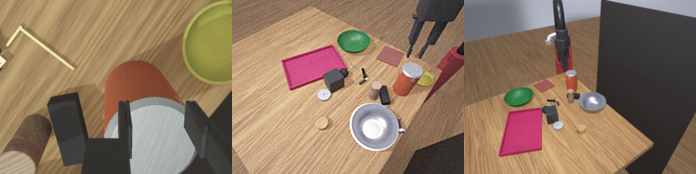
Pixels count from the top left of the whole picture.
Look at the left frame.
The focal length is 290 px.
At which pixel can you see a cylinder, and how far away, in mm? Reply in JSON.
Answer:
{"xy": [24, 150], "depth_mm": 240}

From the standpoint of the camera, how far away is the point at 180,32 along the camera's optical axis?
29.0cm

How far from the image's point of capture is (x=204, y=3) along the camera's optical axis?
0.925ft

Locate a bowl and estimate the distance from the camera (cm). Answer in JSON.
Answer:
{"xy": [223, 42], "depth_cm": 29.0}

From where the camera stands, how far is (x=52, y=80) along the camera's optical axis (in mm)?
300

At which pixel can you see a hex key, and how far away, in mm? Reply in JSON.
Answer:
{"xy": [39, 42], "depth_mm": 284}

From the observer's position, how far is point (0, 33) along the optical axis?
284mm

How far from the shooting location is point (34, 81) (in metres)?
0.300

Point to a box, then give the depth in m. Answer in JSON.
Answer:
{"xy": [69, 127], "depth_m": 0.289}

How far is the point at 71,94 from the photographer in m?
0.300

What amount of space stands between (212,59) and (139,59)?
7.6 centimetres

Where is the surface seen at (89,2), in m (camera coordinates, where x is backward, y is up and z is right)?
(-0.278, 0.082, -0.026)

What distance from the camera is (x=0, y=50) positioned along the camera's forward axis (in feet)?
0.914

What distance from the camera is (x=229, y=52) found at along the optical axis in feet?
0.963

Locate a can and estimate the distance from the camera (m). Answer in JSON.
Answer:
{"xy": [150, 121], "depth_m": 0.185}

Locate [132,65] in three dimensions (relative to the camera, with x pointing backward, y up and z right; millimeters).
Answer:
(-272, 21, 16)
